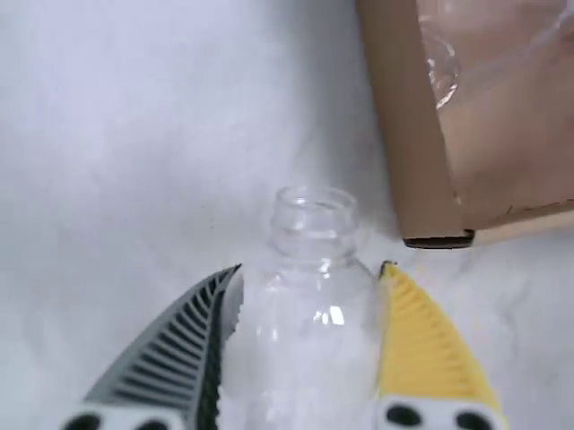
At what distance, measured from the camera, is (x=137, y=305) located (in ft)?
0.576

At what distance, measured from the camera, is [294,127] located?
0.198 m

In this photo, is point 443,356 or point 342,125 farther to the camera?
point 342,125

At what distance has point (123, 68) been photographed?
0.191 meters

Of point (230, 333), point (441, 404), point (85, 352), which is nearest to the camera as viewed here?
point (441, 404)

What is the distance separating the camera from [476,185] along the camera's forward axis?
0.205 m

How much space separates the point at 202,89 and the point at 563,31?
202 millimetres

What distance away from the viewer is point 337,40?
0.207 m

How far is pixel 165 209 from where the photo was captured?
0.184 m

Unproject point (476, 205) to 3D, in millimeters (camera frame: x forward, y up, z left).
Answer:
(203, 5, -94)

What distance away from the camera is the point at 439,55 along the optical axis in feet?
0.696

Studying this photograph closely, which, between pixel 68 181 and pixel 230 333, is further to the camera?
pixel 68 181

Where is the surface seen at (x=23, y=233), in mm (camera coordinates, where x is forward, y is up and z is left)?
(174, -7, 113)

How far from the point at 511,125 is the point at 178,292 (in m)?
0.187

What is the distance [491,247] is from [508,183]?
35 millimetres

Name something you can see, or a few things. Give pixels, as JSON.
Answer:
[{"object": "clear plastic bottle", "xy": [309, 309]}]

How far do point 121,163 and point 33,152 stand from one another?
0.123 ft

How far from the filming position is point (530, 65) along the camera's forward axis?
0.219 m
